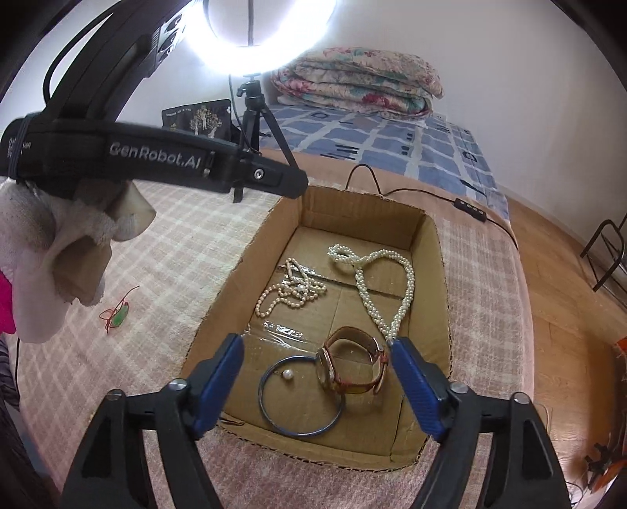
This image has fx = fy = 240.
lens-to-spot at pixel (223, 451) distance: 15.0 centimetres
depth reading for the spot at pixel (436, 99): 100.0 centimetres
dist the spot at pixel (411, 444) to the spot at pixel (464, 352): 12.5 centimetres
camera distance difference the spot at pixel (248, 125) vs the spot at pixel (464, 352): 11.6 centimetres
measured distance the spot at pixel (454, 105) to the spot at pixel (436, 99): 11.4 centimetres
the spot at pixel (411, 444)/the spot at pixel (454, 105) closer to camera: the spot at pixel (411, 444)
